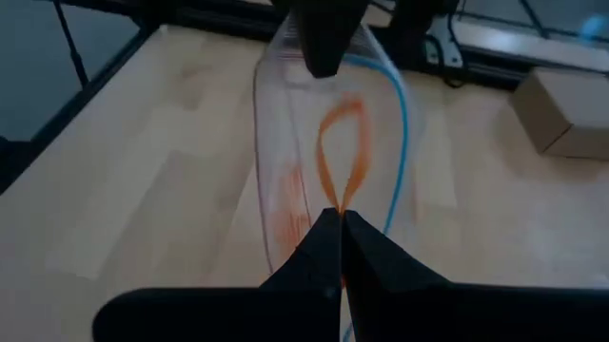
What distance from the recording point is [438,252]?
0.925 ft

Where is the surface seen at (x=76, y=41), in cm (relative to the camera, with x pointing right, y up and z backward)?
(-31.6, 17.9, -41.4)

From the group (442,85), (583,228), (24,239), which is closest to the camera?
(24,239)

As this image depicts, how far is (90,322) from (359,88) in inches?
14.57

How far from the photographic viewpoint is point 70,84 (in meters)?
0.360

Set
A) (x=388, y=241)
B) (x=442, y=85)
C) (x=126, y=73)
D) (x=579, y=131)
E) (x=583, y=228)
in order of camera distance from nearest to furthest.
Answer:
(x=388, y=241), (x=583, y=228), (x=579, y=131), (x=126, y=73), (x=442, y=85)

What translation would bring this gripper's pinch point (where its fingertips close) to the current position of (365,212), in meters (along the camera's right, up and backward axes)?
(0.046, -0.021, -0.191)

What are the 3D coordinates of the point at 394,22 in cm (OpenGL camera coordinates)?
(11.7, 20.4, -41.5)

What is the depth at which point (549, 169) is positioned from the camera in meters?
0.361

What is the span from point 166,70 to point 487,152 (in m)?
0.414

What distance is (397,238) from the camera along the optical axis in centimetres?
28.6

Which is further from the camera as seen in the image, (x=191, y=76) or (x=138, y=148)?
(x=191, y=76)

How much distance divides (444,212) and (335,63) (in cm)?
22.8

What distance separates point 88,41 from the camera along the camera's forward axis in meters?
0.416

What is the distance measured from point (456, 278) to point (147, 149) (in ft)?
1.060

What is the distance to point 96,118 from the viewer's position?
1.100 ft

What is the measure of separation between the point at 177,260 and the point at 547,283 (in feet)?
1.070

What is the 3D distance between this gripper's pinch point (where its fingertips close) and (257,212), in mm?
188

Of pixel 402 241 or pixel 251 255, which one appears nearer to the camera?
pixel 251 255

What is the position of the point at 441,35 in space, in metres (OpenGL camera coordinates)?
(0.194, 0.199, -0.445)

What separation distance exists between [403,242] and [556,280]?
0.465 ft

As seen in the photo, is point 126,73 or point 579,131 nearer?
point 579,131

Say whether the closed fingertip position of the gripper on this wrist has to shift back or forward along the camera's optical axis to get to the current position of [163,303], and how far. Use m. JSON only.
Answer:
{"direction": "back", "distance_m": 0.074}

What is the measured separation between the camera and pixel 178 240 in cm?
26.3

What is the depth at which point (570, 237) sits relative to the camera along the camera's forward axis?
1.003ft

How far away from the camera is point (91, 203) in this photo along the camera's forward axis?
0.901ft

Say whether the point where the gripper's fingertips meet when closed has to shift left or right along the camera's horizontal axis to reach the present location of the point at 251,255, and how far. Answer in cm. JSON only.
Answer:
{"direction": "left", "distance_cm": 5.9}
